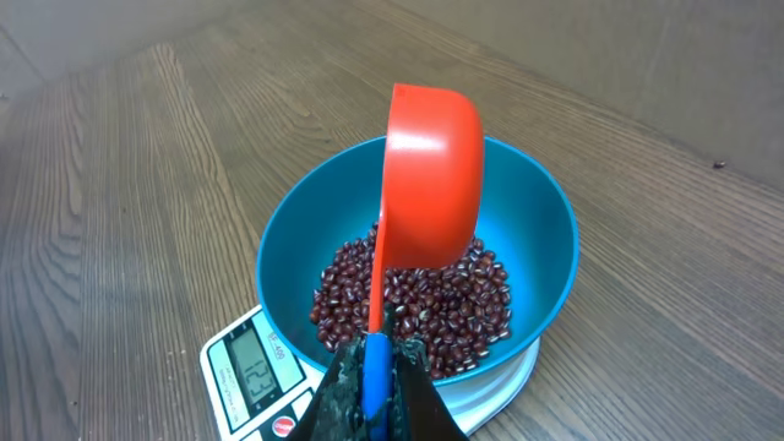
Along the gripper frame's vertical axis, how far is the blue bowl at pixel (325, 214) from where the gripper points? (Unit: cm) Shift 3.9cm down.
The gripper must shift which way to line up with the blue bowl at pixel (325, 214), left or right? The blue bowl at pixel (325, 214)? left.
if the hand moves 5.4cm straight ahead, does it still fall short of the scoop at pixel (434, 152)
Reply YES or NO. NO.
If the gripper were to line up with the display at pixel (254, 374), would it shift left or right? Left, as far as I can tell.
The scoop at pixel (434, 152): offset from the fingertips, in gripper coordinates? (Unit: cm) Shift 1.2cm right, 4.2cm up and 3.5cm forward.
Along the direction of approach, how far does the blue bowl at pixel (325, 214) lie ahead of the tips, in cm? Roughly 17.6cm ahead of the tips.
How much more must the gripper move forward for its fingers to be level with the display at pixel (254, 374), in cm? 12.7cm forward.
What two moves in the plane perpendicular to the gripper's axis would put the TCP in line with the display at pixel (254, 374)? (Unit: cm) It's 9.1cm left and 13.5cm down.
